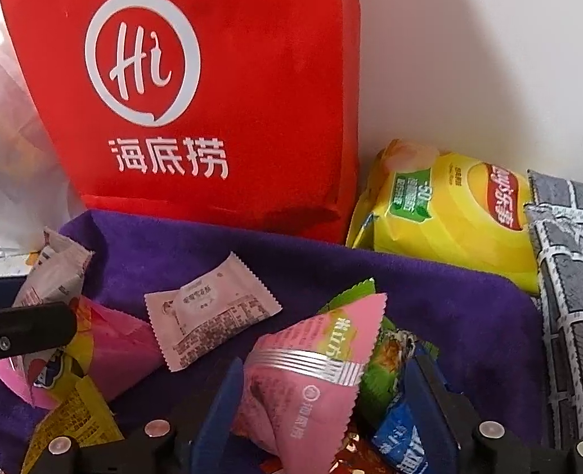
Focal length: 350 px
<question>Pixel 548,396 or pixel 276,414, which one's closer?</question>
<answer>Weighing pixel 276,414 against pixel 548,396 for camera distance, the nearer is pixel 276,414.</answer>
<question>Which is at a greater distance from the camera, pixel 379,177 or pixel 371,306?</question>
<answer>Comparing pixel 379,177 with pixel 371,306, the object at greater depth is pixel 379,177.</answer>
<question>Which is the more distant of pixel 381,156 and pixel 211,381?</question>
<answer>Of pixel 381,156 and pixel 211,381, the one with the larger depth is pixel 381,156.</answer>
